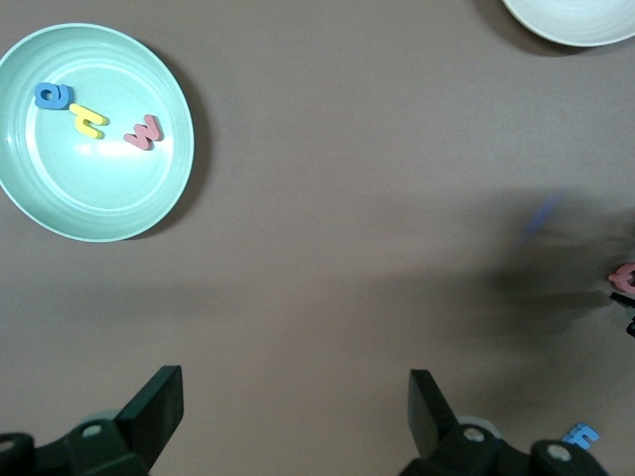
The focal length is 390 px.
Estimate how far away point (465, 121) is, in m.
0.383
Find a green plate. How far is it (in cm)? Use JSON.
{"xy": [100, 202], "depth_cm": 38.9}
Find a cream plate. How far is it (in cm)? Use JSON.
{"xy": [575, 25], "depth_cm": 35.5}
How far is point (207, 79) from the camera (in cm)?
37.5
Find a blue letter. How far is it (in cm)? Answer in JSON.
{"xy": [52, 95], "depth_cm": 37.1}
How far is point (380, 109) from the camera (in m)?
0.381
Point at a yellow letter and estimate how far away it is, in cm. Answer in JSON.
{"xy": [87, 119], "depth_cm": 37.2}
